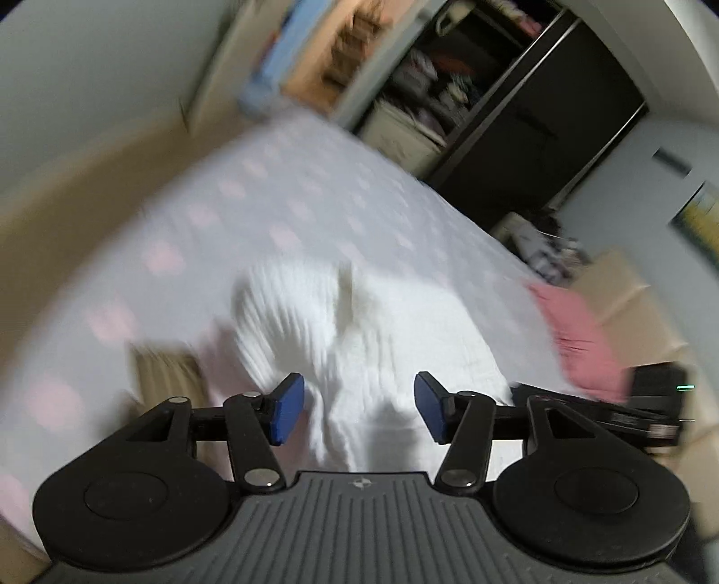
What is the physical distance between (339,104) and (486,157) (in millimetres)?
1148

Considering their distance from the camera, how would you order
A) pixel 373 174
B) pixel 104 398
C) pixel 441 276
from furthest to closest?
pixel 373 174 → pixel 441 276 → pixel 104 398

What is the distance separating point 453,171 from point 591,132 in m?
1.247

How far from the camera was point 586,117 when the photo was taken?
1871 mm

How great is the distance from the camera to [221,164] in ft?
2.355

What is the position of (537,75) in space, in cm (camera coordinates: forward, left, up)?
(176.3, -125.9, 162.2)

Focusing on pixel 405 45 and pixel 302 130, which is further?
pixel 405 45

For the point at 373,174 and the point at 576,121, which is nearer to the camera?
the point at 373,174

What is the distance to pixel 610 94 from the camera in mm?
1685

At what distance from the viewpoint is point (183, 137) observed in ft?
4.963

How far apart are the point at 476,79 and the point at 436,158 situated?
2.677ft

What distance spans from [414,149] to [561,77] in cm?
133.0

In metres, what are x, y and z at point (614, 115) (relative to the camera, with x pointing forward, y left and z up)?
(1.796, -2.015, 1.481)

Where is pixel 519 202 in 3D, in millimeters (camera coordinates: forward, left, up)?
(2396, -1250, 785)

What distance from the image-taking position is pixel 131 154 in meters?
1.201

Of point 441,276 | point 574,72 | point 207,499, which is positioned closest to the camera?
point 207,499

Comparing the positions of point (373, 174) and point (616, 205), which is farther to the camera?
point (616, 205)

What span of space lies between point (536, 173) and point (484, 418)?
8.950 feet

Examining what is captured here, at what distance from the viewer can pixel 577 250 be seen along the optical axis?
6.571 feet

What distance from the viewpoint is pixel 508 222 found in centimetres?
237.1

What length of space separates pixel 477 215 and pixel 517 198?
37.1cm

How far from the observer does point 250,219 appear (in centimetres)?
65.2

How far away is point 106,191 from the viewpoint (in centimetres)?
100.9
